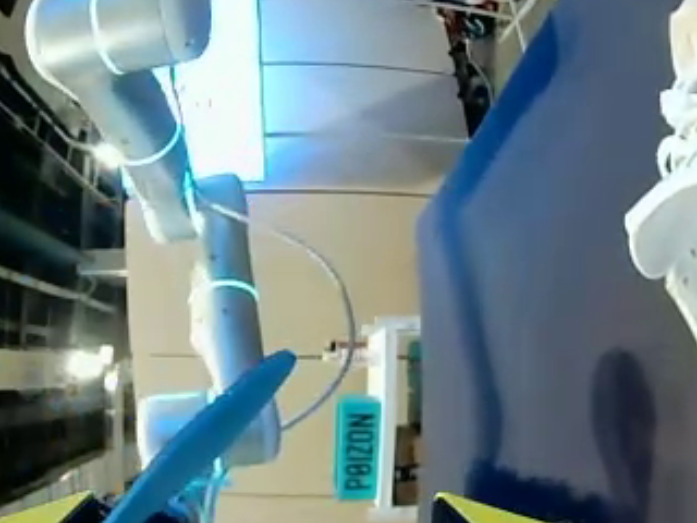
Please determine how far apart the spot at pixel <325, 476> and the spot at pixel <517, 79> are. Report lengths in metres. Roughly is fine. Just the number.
2.2
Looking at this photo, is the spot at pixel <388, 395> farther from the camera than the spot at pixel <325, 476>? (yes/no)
no
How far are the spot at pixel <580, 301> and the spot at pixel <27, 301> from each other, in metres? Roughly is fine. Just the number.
5.2
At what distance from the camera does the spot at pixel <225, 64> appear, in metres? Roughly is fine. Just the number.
1.8
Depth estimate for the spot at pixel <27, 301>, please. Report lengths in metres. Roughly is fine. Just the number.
4.1
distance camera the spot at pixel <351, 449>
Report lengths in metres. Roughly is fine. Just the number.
1.7
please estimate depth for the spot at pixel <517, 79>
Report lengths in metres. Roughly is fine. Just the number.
0.5
